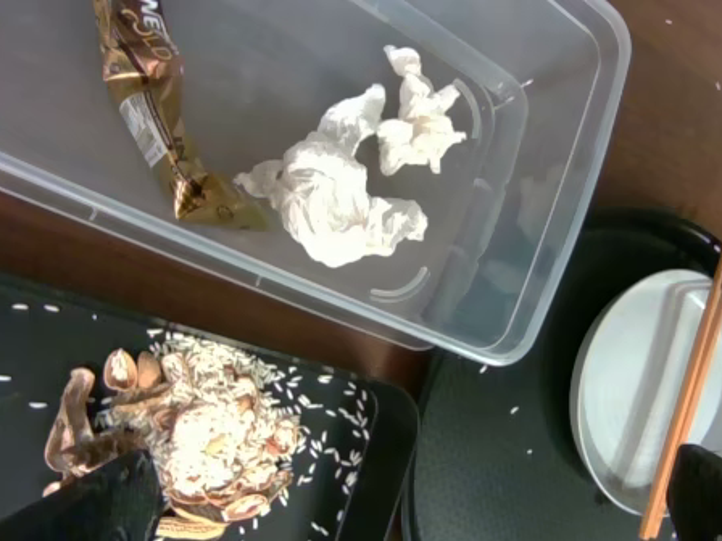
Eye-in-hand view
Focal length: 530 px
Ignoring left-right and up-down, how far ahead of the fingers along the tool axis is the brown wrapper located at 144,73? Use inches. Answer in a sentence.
Ignoring sideways offset, the brown wrapper located at 144,73 is ahead of the fingertips along the gripper's axis by 7.2 inches.
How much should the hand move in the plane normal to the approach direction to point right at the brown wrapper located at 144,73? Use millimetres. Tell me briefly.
You'd move 123 millimetres to the left and 58 millimetres up.
